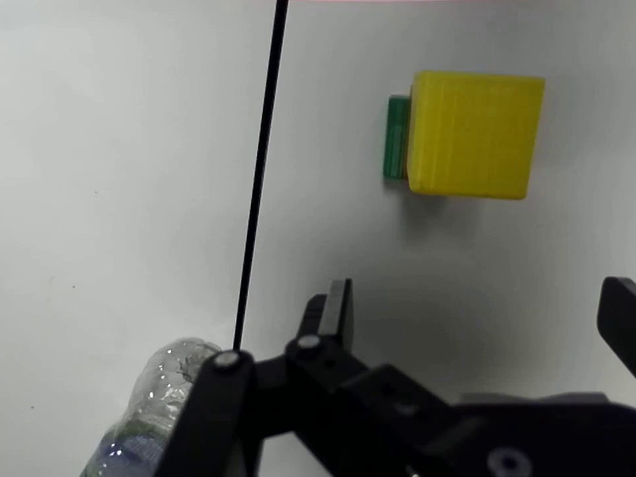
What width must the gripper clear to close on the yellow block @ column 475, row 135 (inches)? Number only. 2.0
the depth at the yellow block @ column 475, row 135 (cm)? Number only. 18.1
